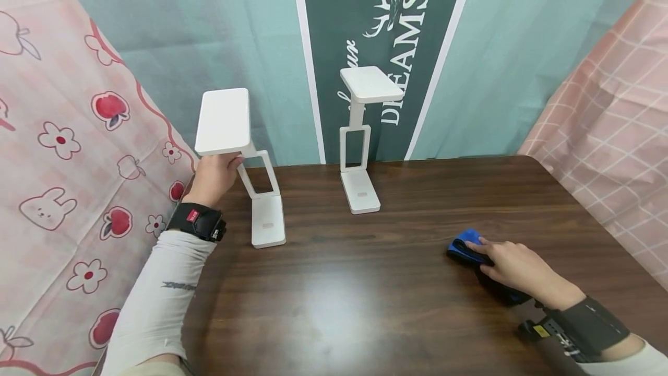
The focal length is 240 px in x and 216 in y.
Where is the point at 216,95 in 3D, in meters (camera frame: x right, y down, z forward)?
(-0.179, -0.164, 0.384)

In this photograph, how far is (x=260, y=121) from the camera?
22.41 inches

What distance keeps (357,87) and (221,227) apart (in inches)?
13.87

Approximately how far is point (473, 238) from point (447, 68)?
0.393 m

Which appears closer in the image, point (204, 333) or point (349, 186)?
point (204, 333)

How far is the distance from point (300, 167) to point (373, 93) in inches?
15.99

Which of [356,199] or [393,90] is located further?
[356,199]

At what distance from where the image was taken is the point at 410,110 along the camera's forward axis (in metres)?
0.583

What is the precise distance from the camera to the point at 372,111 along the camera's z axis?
1.781 feet

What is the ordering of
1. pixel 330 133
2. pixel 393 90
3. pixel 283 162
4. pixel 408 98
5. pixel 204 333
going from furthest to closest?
1. pixel 283 162
2. pixel 330 133
3. pixel 408 98
4. pixel 204 333
5. pixel 393 90

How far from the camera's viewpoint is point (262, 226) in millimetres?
542

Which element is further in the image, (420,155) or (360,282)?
(420,155)

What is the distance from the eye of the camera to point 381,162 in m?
0.719

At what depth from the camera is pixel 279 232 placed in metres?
0.534

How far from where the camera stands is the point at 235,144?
1.080 feet

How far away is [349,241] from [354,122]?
295 mm

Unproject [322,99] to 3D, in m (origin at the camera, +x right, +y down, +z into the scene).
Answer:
(-0.014, -0.224, 0.546)

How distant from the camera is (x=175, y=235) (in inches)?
14.23

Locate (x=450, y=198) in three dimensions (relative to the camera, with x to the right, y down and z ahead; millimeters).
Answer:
(310, 28, 615)

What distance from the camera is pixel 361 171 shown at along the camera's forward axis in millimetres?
648

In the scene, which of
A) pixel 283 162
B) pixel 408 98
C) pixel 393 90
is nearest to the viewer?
pixel 393 90

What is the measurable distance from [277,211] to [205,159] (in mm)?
207

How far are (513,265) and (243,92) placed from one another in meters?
0.535
